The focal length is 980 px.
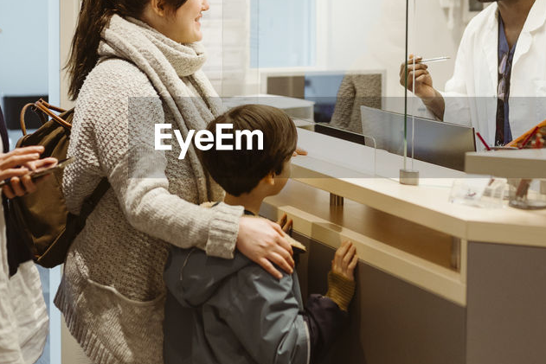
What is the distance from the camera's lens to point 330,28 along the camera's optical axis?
86.3 inches

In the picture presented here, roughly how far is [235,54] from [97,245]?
0.88 m

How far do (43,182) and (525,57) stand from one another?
0.98 m

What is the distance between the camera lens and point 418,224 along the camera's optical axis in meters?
1.89

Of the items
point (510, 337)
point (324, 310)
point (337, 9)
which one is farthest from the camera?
point (337, 9)

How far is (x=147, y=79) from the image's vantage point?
1.82 meters

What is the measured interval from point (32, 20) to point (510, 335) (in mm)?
5543

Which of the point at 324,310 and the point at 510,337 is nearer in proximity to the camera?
the point at 510,337

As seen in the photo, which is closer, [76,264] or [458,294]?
[458,294]

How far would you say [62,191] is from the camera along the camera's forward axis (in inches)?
75.1

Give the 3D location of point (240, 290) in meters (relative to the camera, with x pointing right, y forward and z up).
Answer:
(-0.06, 1.71, -0.19)

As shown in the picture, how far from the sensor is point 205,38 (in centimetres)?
303

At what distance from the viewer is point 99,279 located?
73.7 inches

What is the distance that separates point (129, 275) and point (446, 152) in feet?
2.13

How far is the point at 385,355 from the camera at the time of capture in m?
1.80

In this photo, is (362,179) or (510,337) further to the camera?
(362,179)

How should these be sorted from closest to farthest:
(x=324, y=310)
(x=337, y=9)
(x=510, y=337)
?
(x=510, y=337) → (x=324, y=310) → (x=337, y=9)

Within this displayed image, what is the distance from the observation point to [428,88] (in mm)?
1888

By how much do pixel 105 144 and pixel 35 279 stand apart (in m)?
0.44

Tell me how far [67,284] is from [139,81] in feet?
1.44

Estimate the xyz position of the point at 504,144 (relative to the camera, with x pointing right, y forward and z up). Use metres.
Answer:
(0.45, 1.90, 0.07)

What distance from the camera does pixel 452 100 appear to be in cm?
190

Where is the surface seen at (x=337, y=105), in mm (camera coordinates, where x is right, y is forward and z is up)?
(144, 2195, 173)
